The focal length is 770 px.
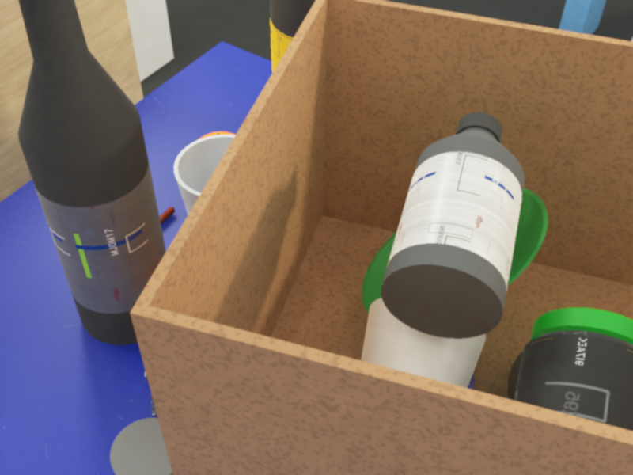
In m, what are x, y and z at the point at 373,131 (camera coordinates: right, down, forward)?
(0.045, -0.084, 0.613)

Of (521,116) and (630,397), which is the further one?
(521,116)

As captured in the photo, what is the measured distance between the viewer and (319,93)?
581 mm

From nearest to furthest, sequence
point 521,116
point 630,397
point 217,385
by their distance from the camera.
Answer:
1. point 217,385
2. point 630,397
3. point 521,116

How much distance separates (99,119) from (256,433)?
210 millimetres

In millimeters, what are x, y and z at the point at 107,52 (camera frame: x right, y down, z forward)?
(-265, -234, 981)

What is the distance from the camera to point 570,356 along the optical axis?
0.432 m

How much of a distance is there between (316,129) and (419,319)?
208 millimetres

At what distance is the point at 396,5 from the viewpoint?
0.533 m

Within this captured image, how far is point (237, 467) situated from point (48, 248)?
1.078 feet

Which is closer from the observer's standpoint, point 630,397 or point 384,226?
point 630,397

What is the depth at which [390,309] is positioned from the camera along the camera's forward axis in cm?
45.2

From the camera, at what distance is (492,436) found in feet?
1.088

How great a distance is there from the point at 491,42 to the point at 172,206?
32.6 centimetres

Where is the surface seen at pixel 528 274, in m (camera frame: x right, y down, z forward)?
(0.179, 0.031, 0.653)

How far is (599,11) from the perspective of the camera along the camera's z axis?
2.078 m

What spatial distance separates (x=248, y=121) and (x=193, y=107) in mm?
384

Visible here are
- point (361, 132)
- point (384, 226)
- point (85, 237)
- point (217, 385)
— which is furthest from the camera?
point (384, 226)

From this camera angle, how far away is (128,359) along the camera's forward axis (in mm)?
593

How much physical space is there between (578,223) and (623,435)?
33.2cm

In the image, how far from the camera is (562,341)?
439mm

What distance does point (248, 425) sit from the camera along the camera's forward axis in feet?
1.281
